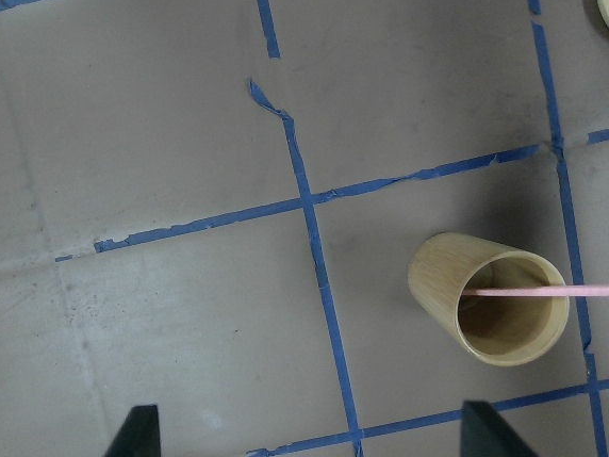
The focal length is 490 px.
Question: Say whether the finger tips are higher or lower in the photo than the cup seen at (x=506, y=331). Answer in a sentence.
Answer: The finger tips are lower in the photo.

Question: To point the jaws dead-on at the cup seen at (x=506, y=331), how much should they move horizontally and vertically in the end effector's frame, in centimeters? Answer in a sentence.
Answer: Go 17.4 cm right and 3.9 cm down.

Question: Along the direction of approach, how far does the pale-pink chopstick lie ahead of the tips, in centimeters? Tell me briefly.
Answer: 18.1 cm forward.

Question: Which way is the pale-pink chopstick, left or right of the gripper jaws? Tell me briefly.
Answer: My answer: right.

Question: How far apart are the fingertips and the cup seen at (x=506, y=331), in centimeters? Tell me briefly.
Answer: Around 28.8 cm, I'd say.

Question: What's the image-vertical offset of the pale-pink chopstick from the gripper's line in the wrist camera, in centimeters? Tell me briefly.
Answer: Estimate: 0.3 cm up.

